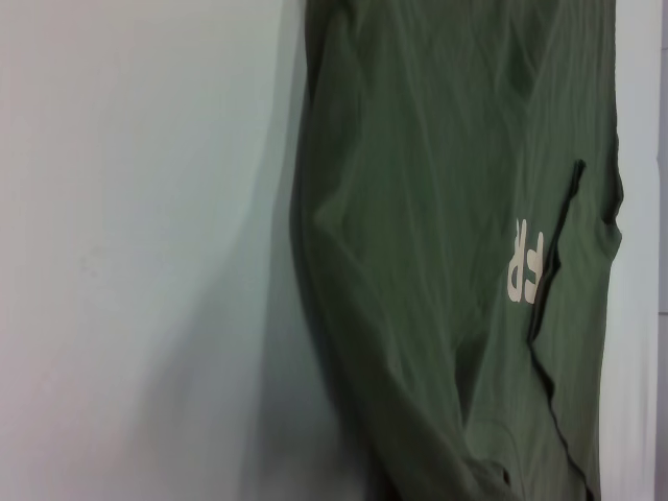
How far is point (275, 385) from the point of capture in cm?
18.4

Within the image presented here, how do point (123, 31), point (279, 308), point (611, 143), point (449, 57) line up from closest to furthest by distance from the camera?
1. point (123, 31)
2. point (279, 308)
3. point (449, 57)
4. point (611, 143)

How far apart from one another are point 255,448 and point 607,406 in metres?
0.46

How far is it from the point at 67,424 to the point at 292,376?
75 mm

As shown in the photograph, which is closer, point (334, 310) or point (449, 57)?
point (334, 310)

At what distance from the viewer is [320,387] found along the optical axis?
203mm

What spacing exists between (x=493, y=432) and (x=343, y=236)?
17.2 cm

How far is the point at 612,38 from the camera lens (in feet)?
1.92

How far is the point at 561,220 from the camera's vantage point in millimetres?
438

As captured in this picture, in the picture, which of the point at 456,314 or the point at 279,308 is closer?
the point at 279,308

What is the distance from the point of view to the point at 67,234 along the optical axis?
0.427ft

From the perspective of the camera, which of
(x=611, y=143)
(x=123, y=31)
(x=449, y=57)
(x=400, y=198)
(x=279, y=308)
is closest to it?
(x=123, y=31)

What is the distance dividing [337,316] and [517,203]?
0.632ft

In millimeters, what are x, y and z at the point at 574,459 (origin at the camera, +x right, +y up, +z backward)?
(172, -143, -448)

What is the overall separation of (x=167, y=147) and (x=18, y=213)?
1.61 inches

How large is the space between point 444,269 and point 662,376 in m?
0.68

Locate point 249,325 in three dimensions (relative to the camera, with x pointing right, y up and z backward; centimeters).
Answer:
(-2.1, -2.0, -17.6)

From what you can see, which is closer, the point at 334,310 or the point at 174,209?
the point at 174,209

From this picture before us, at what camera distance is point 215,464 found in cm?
16.4

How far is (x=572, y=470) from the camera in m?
0.45

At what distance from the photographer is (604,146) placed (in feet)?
1.80

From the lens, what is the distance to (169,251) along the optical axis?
152 millimetres

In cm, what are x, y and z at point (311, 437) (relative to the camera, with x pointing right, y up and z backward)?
(-0.5, -5.7, -19.9)
